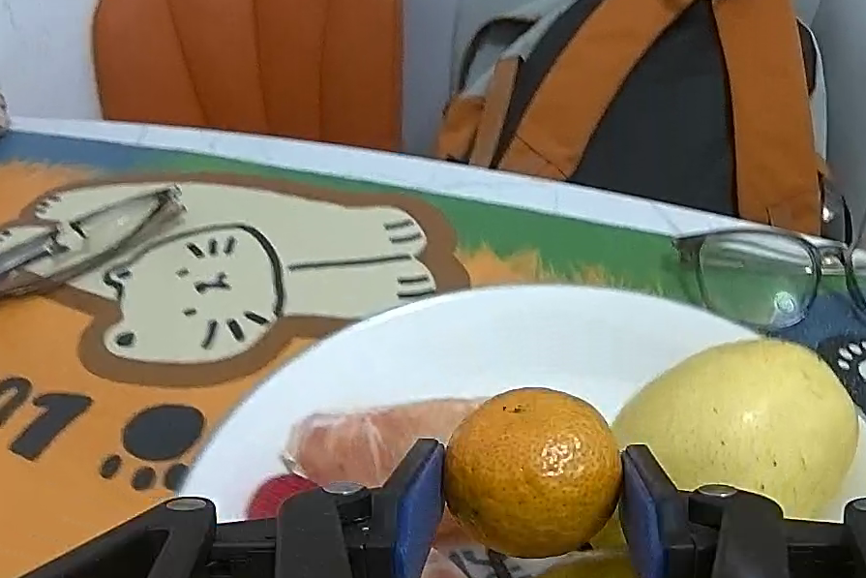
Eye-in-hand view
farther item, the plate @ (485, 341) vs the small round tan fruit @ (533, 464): the plate
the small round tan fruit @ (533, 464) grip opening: 0.03 m
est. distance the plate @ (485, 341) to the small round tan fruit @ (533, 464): 0.12 m
